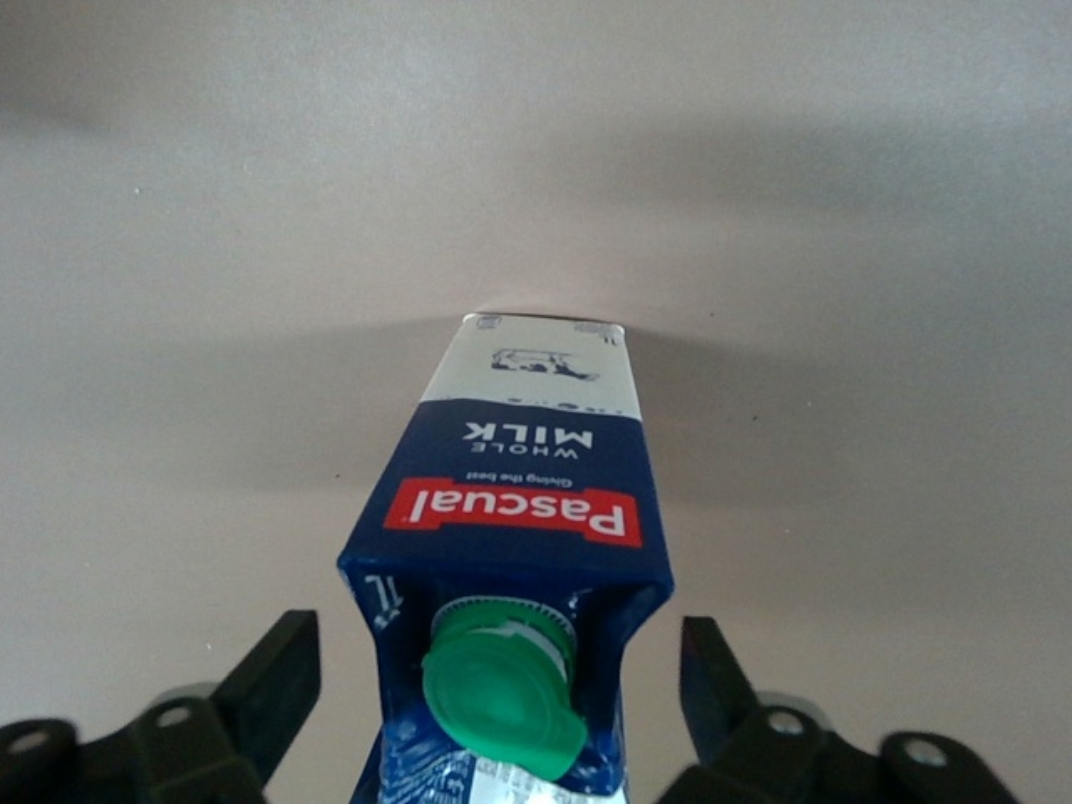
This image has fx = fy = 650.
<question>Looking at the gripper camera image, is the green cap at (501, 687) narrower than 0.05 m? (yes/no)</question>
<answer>Yes.</answer>
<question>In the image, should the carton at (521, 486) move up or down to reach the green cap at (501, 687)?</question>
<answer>Down.</answer>
